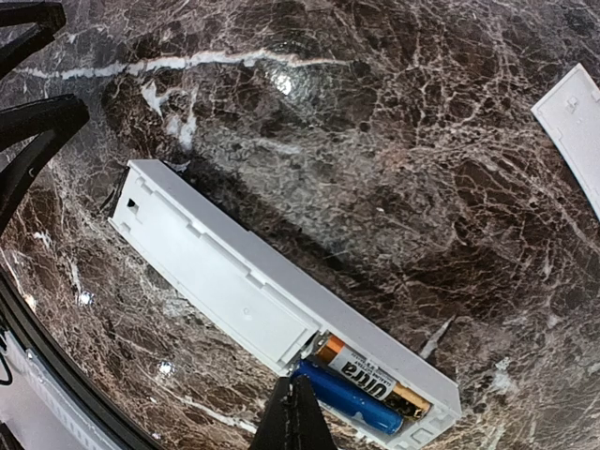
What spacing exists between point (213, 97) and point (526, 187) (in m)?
0.119

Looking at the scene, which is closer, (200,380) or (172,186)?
(172,186)

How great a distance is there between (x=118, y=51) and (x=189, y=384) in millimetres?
178

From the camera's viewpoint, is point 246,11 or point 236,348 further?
point 236,348

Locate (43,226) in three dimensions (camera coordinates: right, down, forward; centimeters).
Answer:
(-17.1, 0.0, 17.7)

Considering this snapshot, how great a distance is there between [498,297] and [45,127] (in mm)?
172

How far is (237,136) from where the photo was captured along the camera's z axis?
0.117 metres

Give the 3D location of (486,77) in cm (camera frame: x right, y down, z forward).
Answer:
(6.4, -4.9, 8.5)

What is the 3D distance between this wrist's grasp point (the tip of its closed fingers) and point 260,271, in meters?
0.039

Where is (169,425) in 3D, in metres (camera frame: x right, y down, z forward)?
(-0.076, 0.123, 0.163)

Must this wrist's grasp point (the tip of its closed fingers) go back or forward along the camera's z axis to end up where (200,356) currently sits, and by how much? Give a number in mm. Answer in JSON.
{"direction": "forward", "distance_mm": 48}

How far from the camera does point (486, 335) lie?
0.097m

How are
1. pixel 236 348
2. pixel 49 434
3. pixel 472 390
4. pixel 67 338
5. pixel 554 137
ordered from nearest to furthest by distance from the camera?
pixel 554 137, pixel 472 390, pixel 236 348, pixel 67 338, pixel 49 434

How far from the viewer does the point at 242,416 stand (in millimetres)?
140

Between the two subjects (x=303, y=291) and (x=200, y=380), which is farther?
(x=200, y=380)

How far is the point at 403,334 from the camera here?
107mm

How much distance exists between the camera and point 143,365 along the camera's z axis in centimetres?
15.9

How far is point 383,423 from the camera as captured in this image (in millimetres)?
89

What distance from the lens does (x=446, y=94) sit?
3.56 inches

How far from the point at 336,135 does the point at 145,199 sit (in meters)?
0.070

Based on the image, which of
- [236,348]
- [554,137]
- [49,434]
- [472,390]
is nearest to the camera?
[554,137]

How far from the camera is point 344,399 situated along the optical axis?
9.1cm

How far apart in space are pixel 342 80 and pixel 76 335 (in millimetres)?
226

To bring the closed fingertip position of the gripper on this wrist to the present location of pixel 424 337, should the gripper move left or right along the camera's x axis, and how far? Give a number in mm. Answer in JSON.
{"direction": "right", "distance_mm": 48}

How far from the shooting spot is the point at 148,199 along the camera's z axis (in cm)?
10.5

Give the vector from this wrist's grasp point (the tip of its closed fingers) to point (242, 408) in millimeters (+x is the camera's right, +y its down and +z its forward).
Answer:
(-24, 37, 46)

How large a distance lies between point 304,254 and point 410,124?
58 mm
